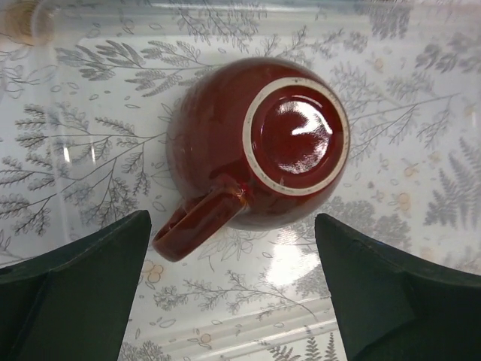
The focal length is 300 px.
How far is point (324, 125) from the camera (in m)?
0.140
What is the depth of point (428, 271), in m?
0.076
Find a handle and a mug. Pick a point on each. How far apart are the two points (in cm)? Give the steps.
Handle: at (194, 222), depth ~ 13.8 cm
Mug: at (258, 146), depth ~ 13.2 cm
Offset across the image ~ 4.6 cm
Depth offset = 13.8 - 13.2 = 0.6 cm
Total distance = sqrt(offset across the image**2 + depth offset**2) = sqrt(4.6**2 + 0.6**2) = 4.6 cm
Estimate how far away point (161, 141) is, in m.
0.201
